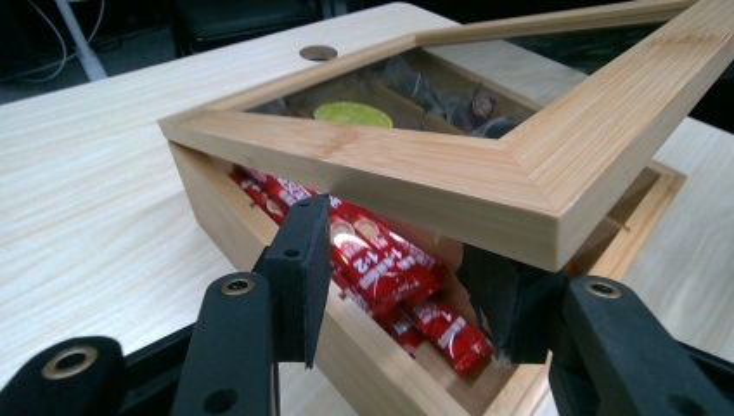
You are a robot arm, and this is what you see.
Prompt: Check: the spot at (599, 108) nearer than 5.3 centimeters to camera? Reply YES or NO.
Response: NO.

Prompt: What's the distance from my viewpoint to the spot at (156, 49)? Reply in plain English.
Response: The range from the camera to the spot at (156, 49) is 181.0 centimeters.

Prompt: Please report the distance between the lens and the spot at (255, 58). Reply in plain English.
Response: In this image, the depth of the spot at (255, 58) is roughly 46.6 centimeters.

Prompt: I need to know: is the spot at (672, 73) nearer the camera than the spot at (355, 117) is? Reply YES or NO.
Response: YES.

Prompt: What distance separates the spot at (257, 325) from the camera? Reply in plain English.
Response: Looking through the camera, the spot at (257, 325) is about 6.0 centimeters away.

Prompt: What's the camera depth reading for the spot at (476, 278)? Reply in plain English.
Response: The z-distance from the camera to the spot at (476, 278) is 9.0 centimeters.

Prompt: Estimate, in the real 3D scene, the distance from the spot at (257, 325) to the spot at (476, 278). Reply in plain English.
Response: The Euclidean distance from the spot at (257, 325) to the spot at (476, 278) measures 5.3 centimeters.

